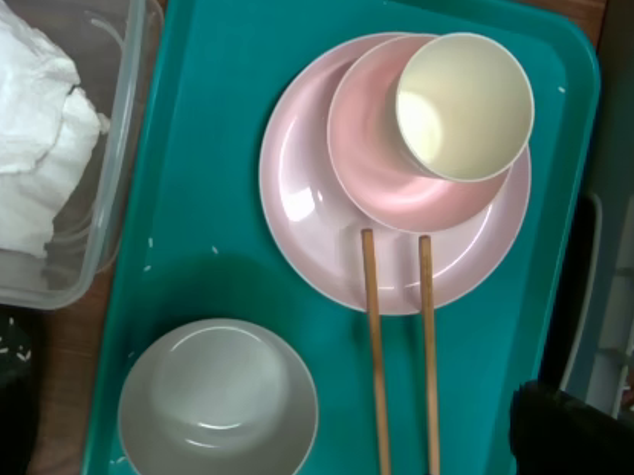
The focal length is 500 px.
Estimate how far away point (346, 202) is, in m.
0.340
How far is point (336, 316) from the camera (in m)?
0.349
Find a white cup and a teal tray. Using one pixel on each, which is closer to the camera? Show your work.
White cup: pixel (463, 95), depth ~ 29.1 cm
Teal tray: pixel (269, 3), depth ~ 33.3 cm
Depths: 29.1 < 33.3
Closer to the camera: white cup
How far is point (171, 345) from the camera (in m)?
0.327
